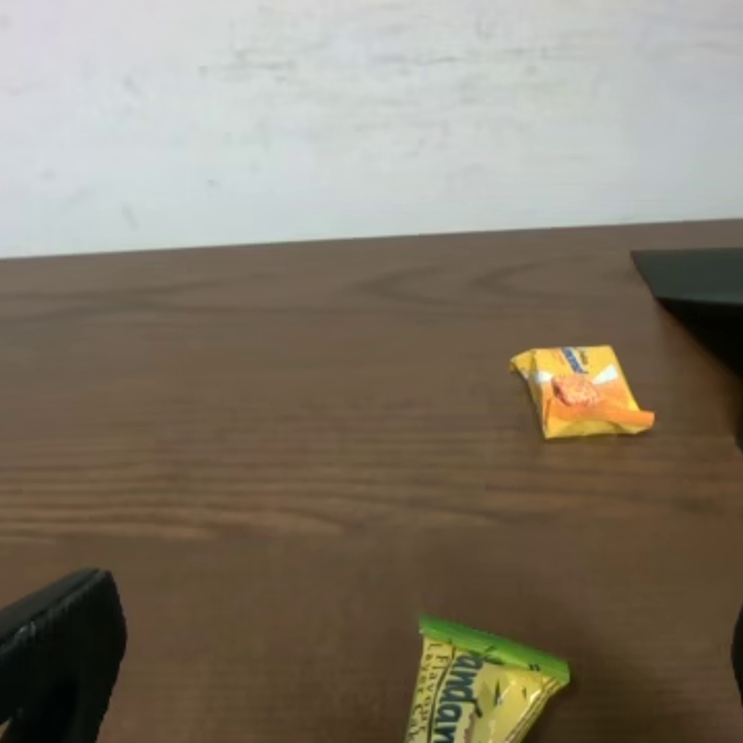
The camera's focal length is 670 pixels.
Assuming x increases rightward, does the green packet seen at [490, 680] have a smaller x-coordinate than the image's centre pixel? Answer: No.
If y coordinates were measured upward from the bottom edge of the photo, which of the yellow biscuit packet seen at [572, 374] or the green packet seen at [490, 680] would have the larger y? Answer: The yellow biscuit packet.
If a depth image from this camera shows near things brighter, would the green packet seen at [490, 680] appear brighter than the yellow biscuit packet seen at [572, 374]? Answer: Yes.
